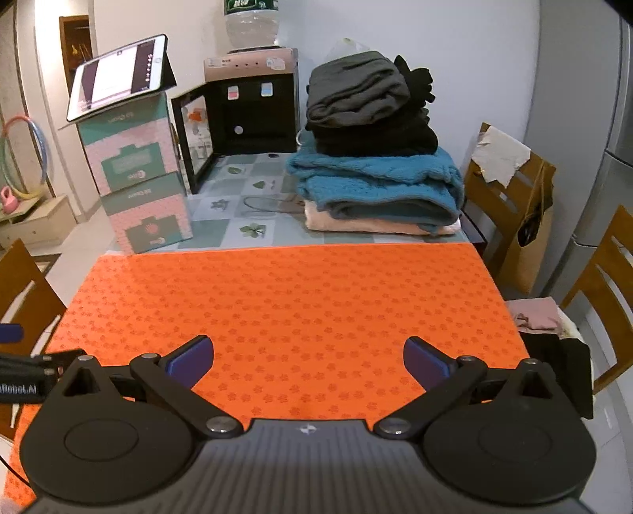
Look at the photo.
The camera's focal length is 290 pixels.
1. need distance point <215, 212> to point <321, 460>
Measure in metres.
0.656 metres
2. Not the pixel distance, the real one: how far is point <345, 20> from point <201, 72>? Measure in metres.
0.572 metres
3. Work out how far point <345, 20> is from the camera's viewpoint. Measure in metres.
0.763 metres
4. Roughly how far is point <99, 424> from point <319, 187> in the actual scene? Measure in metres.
0.487 metres
